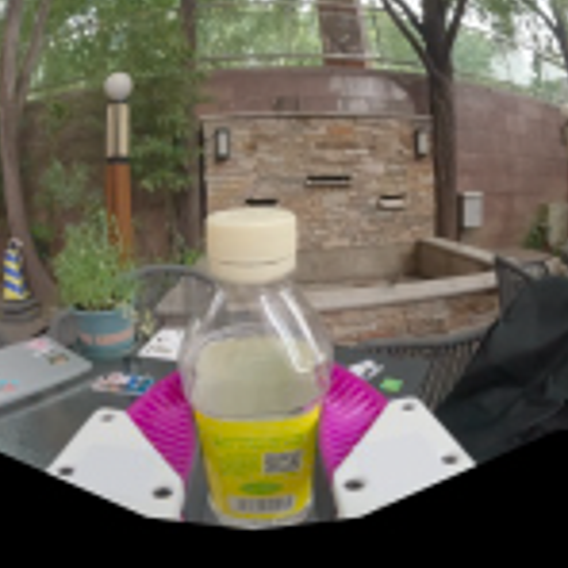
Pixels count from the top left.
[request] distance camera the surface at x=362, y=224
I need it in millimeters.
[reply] 3380
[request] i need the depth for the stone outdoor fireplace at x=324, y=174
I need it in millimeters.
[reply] 3170
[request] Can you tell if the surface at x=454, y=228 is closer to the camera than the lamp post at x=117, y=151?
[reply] no
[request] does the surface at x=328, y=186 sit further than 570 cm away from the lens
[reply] no
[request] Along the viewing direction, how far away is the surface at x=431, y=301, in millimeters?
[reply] 1852
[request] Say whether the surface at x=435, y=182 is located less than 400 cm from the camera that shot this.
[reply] yes
